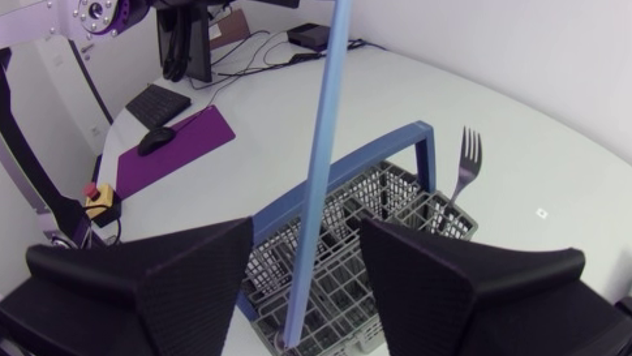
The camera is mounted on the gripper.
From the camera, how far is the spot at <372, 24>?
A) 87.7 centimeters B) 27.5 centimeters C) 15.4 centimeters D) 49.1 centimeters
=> A) 87.7 centimeters
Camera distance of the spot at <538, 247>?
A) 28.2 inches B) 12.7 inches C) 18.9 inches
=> B) 12.7 inches
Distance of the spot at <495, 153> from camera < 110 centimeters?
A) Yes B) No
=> A) Yes
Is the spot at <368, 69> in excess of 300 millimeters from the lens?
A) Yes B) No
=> A) Yes
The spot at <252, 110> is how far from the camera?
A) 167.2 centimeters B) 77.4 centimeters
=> B) 77.4 centimeters
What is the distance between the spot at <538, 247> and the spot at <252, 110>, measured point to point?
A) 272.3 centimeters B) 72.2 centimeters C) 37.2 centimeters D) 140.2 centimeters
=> B) 72.2 centimeters
